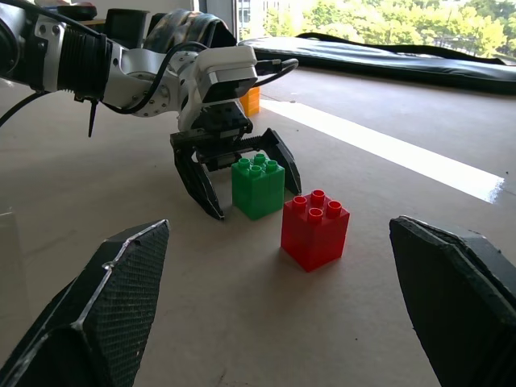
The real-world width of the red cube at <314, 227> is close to 1.6 inches.
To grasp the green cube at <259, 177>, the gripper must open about 1.6 inches.
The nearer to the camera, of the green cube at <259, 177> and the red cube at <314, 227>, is the red cube.
